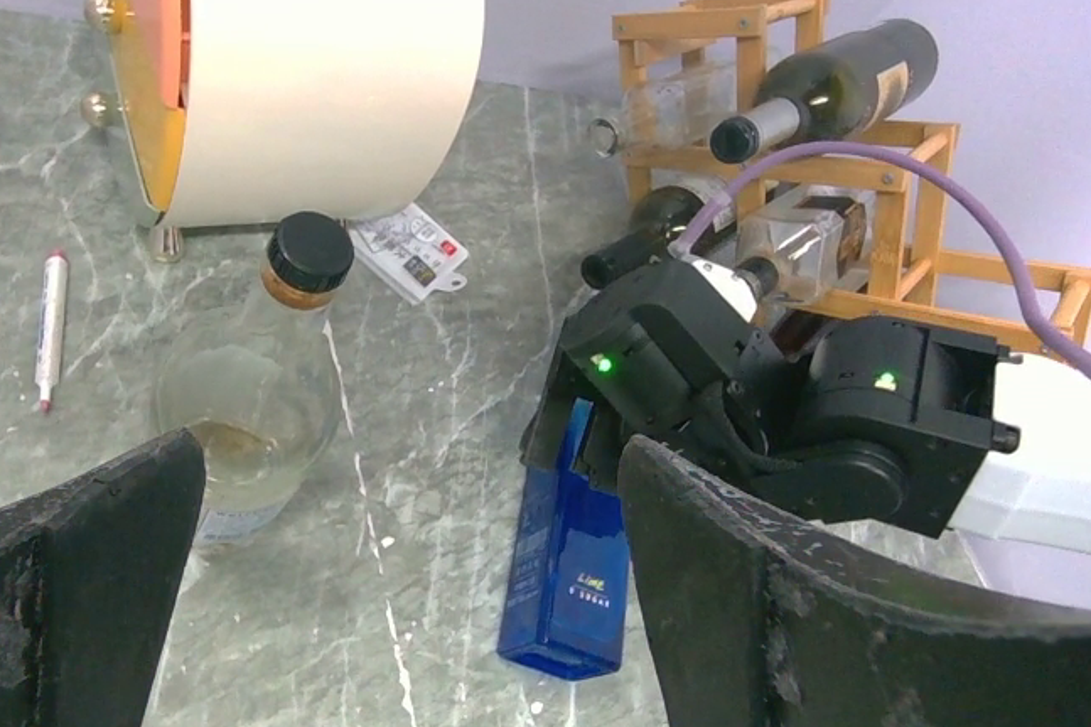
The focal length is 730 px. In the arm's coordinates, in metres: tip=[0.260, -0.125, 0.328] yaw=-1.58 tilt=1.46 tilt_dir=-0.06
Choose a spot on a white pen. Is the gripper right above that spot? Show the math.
White pen: pixel (54, 269)
Spot straight below the gripper: (192, 673)
Offset right in the picture ≈ -0.129 m
Offset up in the picture ≈ 0.230 m
Picture right, in the arm's axes = (cos(yaw), sin(yaw)) = (cos(-1.58), sin(-1.58)) = (-0.009, -1.000)
Picture up, in the arm's axes = (-sin(yaw), cos(yaw)) = (1.000, -0.009)
Move = offset right · picture right + offset up · picture up = -0.129 · (-0.009, -1.000) + 0.230 · (1.000, -0.009) = (0.231, 0.127) m
Goal = tip + move = (0.260, -0.125) + (0.231, 0.127) = (0.491, 0.002) m
Length of the move = √(0.231² + 0.127²) = 0.264 m
Lined up (within 0.02 m)? 0.264 ≥ 0.02, so no
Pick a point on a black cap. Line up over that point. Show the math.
Black cap: pixel (307, 248)
Spot straight below the gripper: (192, 673)
Offset right in the picture ≈ -0.015 m (measured parallel to the ground, though from here the point appears right of the landing spot)
Offset up in the picture ≈ 0.096 m
Picture right, in the arm's axes = (cos(yaw), sin(yaw)) = (cos(-1.58), sin(-1.58)) = (-0.009, -1.000)
Picture up, in the arm's axes = (-sin(yaw), cos(yaw)) = (1.000, -0.009)
Move = offset right · picture right + offset up · picture up = -0.015 · (-0.009, -1.000) + 0.096 · (1.000, -0.009) = (0.096, 0.014) m
Goal = tip + move = (0.260, -0.125) + (0.096, 0.014) = (0.356, -0.111) m
Length of the move = √(0.096² + 0.014²) = 0.097 m
Lined up to begin with (within 0.02 m)? 0.097 ≥ 0.02, so no
